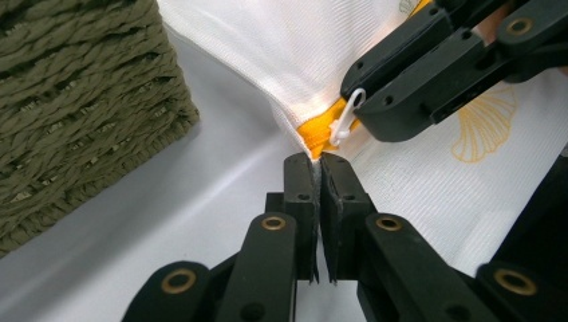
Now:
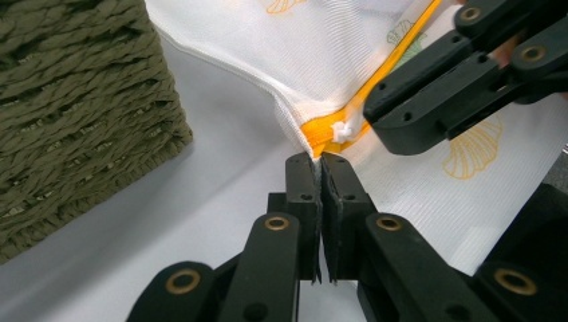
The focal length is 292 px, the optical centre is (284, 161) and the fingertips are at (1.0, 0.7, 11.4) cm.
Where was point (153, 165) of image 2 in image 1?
[159, 147]
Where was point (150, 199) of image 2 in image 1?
[159, 181]
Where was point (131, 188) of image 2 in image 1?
[139, 170]
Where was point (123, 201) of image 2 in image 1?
[132, 183]
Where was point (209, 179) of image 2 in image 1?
[218, 159]
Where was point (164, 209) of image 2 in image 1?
[173, 191]
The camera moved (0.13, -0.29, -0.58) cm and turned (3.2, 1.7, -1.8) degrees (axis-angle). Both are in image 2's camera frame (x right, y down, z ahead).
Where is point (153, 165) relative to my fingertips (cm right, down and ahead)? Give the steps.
Same point in image 1: (159, 147)
Lens distortion: small
With the camera's turn undone = (159, 147) rotated by (-3.2, -1.7, 1.8) degrees = (149, 159)
Shift in y = 159 - 165 = -6 px, too small to triangulate
Depth by eye ≈ 12.3 cm
Right of the camera = (x - centre x) · depth / focal length = (153 - 284) · 12.3 / 292 = -5.5 cm
Down from the camera = (y - centre y) · depth / focal length = (165 - 161) · 12.3 / 292 = 0.2 cm
Offset = (right, down, depth) - fingertips = (-5.5, 0.2, 12.3) - (1.0, 0.7, 11.4) = (-6.5, -0.5, 0.9) cm
Between the fingers? no
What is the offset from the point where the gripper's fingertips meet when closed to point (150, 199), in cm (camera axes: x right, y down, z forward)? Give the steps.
Same point in image 1: (159, 181)
Lens distortion: small
With the camera's turn undone = (159, 181) rotated by (-3.2, -1.7, 1.8) degrees = (147, 194)
Shift in y = 194 - 199 = -5 px, too small to triangulate
Depth by eye ≈ 12.1 cm
Right of the camera = (x - centre x) · depth / focal length = (150 - 284) · 12.1 / 292 = -5.6 cm
Down from the camera = (y - centre y) · depth / focal length = (199 - 161) · 12.1 / 292 = 1.6 cm
Offset = (right, down, depth) - fingertips = (-5.6, 1.6, 12.1) - (1.0, 0.7, 11.4) = (-6.6, 0.9, 0.7) cm
Between the fingers? no
